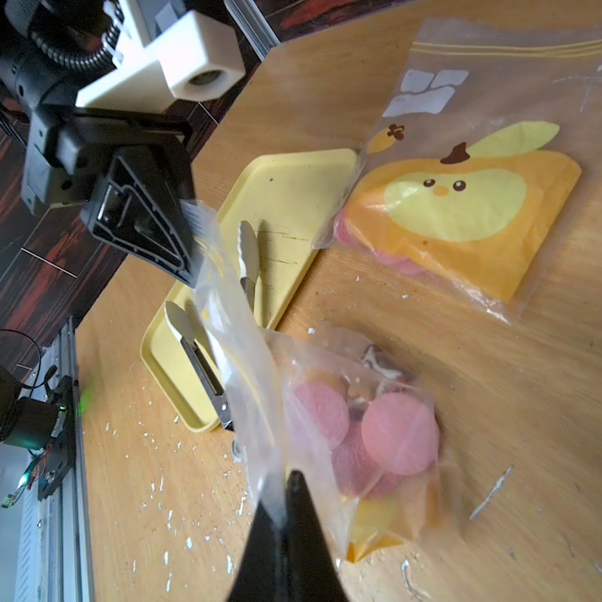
Operator: lateral/vertical alignment correction for the yellow tray at 286,193
Use mm.
Robot: right 8, up 11
Operator: Is the bag at 503,126 leftward or rightward of the gripper?
Robot: right
Operator: Would a 300 mm advance of the TCP along its approach vector fall short of the bag at 503,126?
Robot: no
Operator: Along the tool's pointing axis, how far past the tip is the yellow tray at 286,193, in mm?
Robot: 358
Operator: Which vertical adjustment, up or down in the camera picture, aims the jaws straight at the bag at 503,126?
Robot: up
